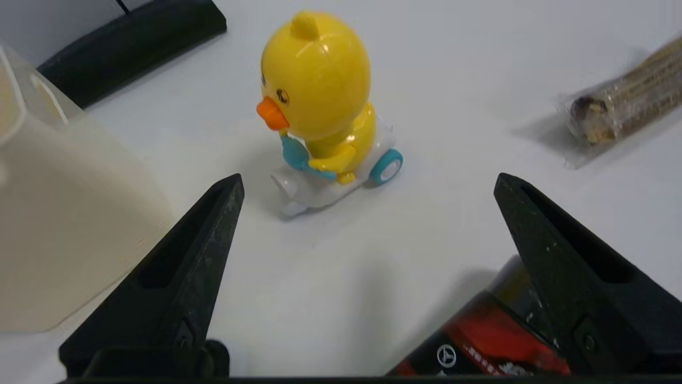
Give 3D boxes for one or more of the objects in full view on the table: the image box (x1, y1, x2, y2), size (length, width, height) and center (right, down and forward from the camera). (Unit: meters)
1. yellow duck toy: [257, 11, 377, 185]; [0.056, 0.030, 0.126]; [-0.006, -0.032, 0.191] m

